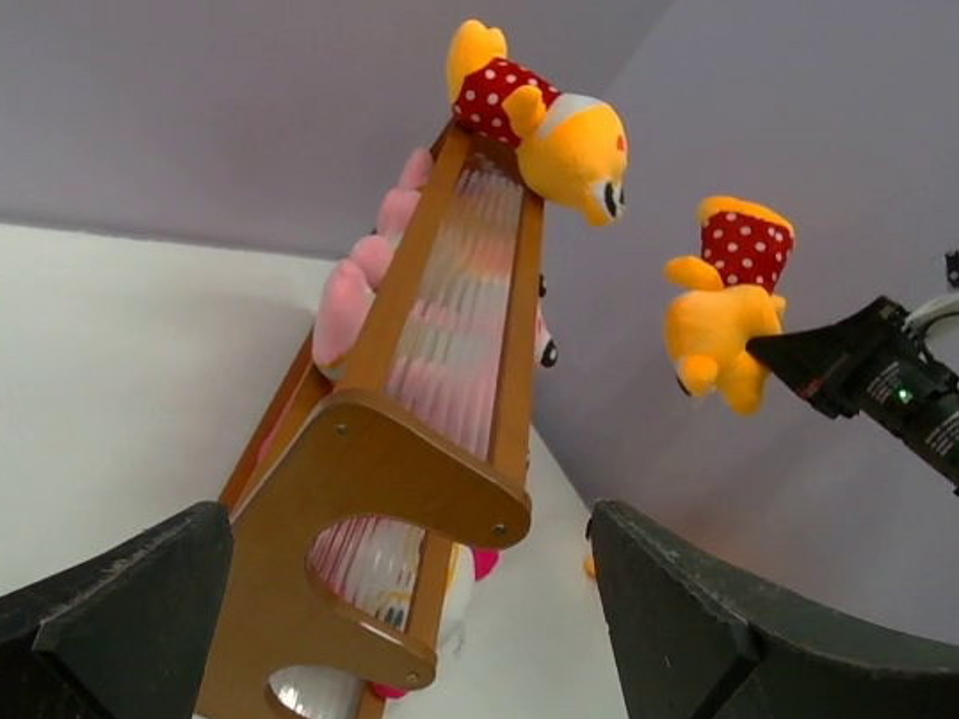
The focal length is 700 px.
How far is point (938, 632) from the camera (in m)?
0.722
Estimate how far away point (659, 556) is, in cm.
10.8
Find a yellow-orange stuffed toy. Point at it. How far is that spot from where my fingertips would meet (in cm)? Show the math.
Where the fingertips would meet: pixel (410, 511), depth ≈ 14.9 cm
Yellow-orange stuffed toy: pixel (564, 136), depth ≈ 56.1 cm
Ahead = object depth − fingertip depth = 56.1 − 14.9 = 41.2 cm
Right of the fingertips ≈ 10.9 cm
Down from the fingertips ≈ -25.8 cm
Total distance = √(ahead² + right² + down²) = √(41.2² + 10.9² + (-25.8)²) = 49.8 cm
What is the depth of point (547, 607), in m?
0.751
